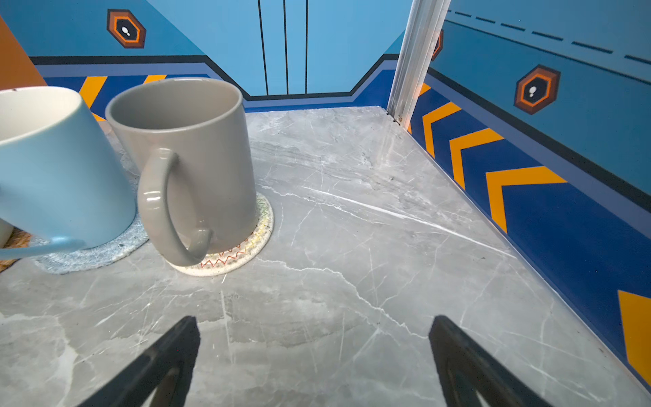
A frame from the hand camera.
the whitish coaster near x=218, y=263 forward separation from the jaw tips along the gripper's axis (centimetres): 9.2
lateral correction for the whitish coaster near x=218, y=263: left
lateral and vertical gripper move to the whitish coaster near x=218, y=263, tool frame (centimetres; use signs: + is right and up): [-8.4, -5.0]
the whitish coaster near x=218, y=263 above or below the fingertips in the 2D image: above
